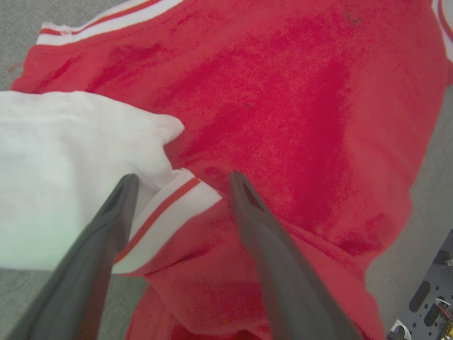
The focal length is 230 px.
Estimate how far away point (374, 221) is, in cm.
11.6
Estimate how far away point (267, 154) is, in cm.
12.9
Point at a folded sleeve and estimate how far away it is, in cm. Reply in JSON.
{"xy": [12, 165], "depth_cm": 10.3}
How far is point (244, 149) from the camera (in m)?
0.13
